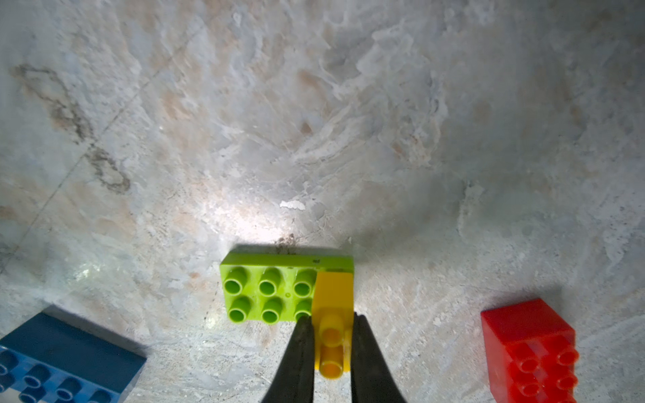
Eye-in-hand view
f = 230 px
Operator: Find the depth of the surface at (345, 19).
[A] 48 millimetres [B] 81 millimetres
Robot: [B]
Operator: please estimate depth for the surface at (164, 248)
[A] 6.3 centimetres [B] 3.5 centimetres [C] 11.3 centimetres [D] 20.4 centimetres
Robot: [C]
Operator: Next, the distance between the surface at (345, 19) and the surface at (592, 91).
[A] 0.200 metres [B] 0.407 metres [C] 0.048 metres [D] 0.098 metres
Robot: [D]
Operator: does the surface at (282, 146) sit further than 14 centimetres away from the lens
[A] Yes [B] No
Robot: [B]
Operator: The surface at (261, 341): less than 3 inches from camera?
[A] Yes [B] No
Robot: [B]
